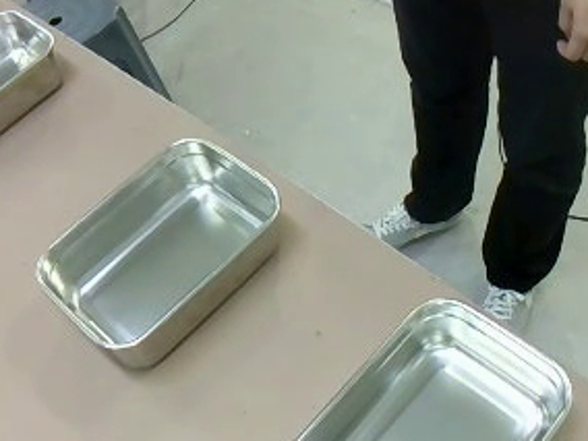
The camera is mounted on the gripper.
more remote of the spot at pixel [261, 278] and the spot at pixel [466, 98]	the spot at pixel [466, 98]
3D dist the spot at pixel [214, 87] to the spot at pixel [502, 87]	1.15 m
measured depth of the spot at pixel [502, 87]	1.10 m
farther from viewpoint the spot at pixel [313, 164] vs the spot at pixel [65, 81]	the spot at pixel [313, 164]
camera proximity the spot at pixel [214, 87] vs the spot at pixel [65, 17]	the spot at pixel [65, 17]
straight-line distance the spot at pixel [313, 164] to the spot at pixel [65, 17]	0.71 m
